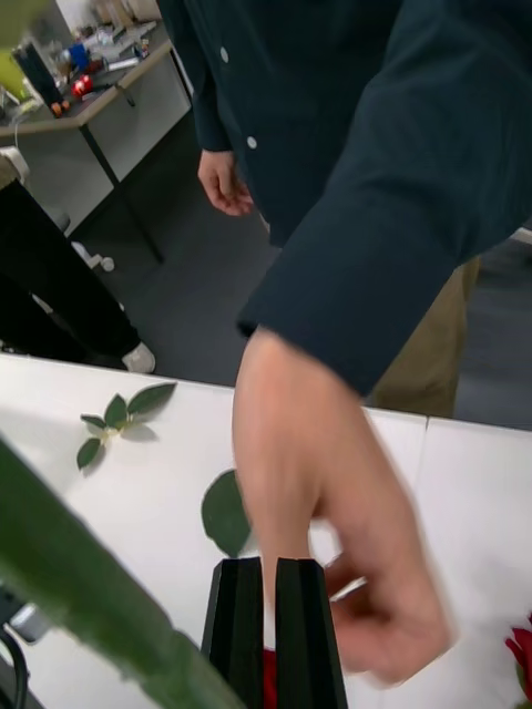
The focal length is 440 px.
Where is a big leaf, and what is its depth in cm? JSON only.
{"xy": [152, 397], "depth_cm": 60.5}
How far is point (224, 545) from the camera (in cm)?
44.9
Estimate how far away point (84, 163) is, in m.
2.565
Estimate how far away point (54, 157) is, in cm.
239.9
